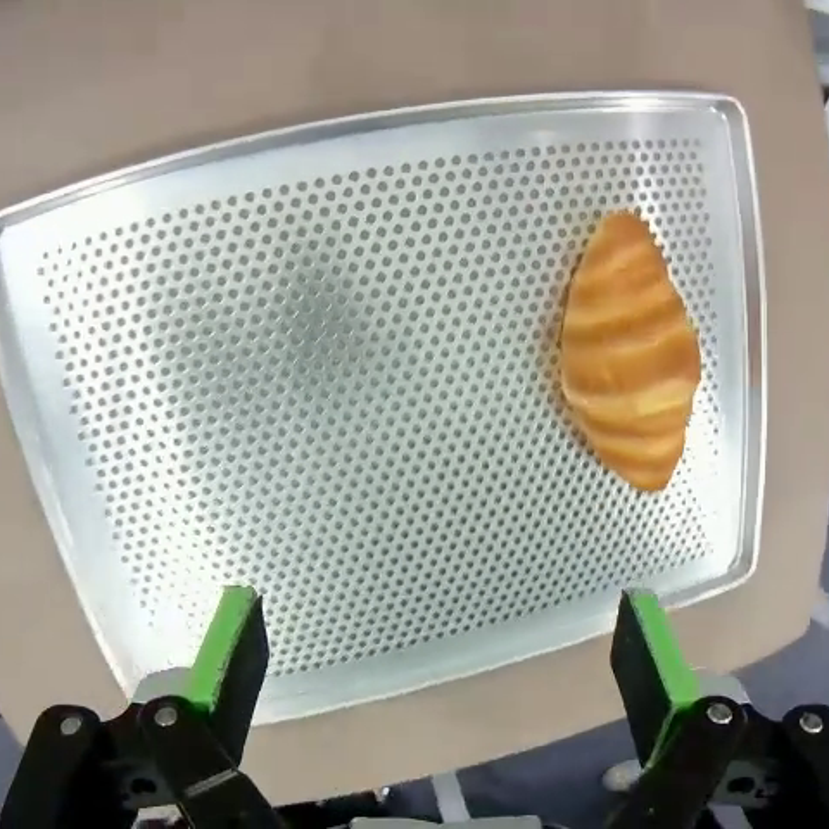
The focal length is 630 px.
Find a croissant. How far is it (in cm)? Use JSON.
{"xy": [631, 351], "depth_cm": 27.9}
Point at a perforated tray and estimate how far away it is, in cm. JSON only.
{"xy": [318, 398], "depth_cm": 29.9}
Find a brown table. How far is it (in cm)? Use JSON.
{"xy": [232, 71], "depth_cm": 24.8}
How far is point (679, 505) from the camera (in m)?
0.36
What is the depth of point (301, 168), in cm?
26.6
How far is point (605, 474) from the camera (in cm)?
34.6
